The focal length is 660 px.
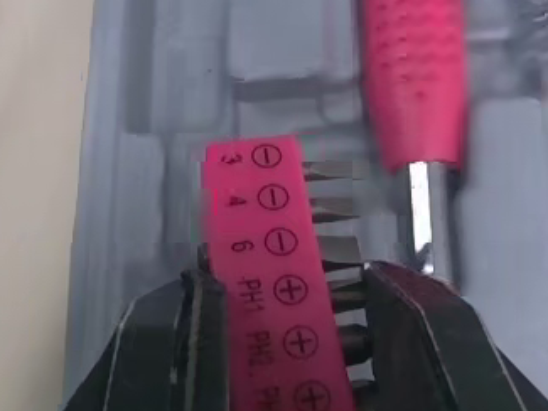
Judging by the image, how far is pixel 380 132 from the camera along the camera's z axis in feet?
0.474

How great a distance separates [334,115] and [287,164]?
47 millimetres

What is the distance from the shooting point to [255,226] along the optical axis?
0.102 m

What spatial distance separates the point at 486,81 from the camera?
5.74 inches

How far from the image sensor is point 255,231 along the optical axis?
0.101 metres

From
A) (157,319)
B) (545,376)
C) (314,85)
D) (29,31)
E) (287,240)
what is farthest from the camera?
(29,31)

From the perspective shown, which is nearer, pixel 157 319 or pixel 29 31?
pixel 157 319

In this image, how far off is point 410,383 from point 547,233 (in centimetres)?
6.8

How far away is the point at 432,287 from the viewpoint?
85 mm

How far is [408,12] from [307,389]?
0.088 m

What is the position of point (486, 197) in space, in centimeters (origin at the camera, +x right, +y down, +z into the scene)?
(4.2, -0.1, 13.5)

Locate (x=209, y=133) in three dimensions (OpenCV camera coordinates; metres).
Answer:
(-0.015, -0.016, 0.155)

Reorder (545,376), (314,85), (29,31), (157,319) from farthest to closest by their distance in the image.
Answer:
(29,31) > (314,85) > (545,376) > (157,319)

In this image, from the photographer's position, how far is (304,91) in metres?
0.149

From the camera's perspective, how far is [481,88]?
5.74 inches

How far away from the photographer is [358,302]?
0.098 m

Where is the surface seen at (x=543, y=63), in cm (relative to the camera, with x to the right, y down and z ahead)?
(5.7, -3.0, 14.3)

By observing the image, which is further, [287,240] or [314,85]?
[314,85]

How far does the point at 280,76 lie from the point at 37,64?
7.1cm

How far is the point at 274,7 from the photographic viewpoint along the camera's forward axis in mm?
152

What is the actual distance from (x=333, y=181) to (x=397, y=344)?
6.1 cm

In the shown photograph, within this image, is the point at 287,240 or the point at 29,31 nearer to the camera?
the point at 287,240
